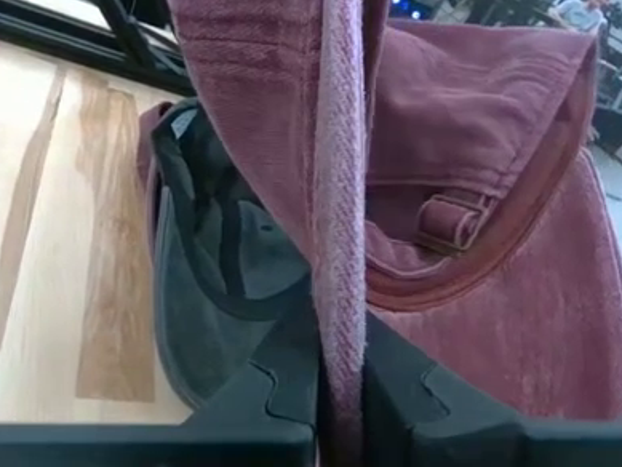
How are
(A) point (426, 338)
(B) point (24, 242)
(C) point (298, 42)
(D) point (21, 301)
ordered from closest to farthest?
(C) point (298, 42)
(A) point (426, 338)
(D) point (21, 301)
(B) point (24, 242)

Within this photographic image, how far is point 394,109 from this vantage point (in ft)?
0.57

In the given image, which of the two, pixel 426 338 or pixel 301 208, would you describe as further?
pixel 426 338

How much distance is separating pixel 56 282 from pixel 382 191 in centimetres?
25.5

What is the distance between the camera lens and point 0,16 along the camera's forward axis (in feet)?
1.70

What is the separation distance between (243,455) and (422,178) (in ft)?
0.49

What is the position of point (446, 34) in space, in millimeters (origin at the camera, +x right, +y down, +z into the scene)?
(47, -70, 183)

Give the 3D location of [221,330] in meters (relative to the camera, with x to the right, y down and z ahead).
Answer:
(-0.061, 0.066, 0.349)

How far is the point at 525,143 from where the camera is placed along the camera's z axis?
6.75 inches

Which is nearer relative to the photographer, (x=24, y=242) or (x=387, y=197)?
(x=387, y=197)

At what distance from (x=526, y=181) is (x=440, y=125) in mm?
33

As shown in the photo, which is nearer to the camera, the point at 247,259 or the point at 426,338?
the point at 426,338

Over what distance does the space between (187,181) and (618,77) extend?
192.67 inches

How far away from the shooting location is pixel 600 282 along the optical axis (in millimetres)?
175

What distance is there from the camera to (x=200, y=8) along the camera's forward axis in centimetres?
10.9

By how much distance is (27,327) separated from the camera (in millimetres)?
302

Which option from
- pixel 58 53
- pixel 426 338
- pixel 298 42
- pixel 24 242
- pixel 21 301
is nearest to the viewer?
pixel 298 42

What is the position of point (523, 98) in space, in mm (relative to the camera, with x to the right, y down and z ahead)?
(70, -45, 175)

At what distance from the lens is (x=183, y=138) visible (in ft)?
1.36

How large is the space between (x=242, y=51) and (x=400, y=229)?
0.09m

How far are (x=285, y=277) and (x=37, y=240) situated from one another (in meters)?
0.18

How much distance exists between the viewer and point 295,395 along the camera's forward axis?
0.07m

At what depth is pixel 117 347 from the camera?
32.2cm
